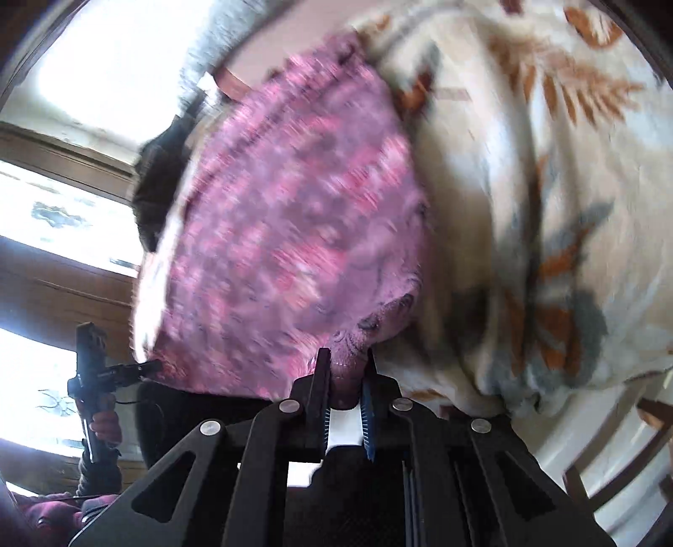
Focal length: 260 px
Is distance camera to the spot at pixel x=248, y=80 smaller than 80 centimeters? yes
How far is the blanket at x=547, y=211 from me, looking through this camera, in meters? The depth is 0.073 meters.
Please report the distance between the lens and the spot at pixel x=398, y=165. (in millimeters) The spot at pixel x=398, y=165 sits about 137 millimeters away.
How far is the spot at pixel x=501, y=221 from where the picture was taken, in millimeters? 87 millimeters from the camera.
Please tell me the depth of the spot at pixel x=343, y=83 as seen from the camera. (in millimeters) Roughly 207 millimeters.
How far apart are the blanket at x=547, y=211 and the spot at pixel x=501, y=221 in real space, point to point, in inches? I'd say 0.8 inches.
